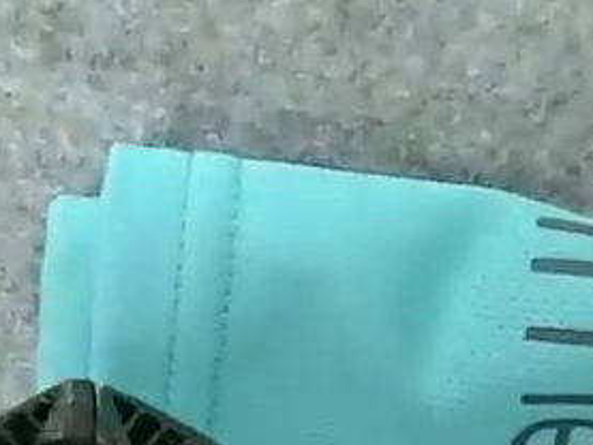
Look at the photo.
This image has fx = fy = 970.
Based on this photo, what's the distance between the spot at pixel (457, 191) and the spot at pixel (73, 379)?
(A) 6 inches
(B) 4 inches
(C) 2 inches
C

How far is the spot at pixel (433, 146) from where the picture was taken?
(A) 6 inches
(B) 3 inches
A

Could you check if the spot at pixel (382, 283) is closer to the camera than 8.7 inches?
(A) Yes
(B) No
A

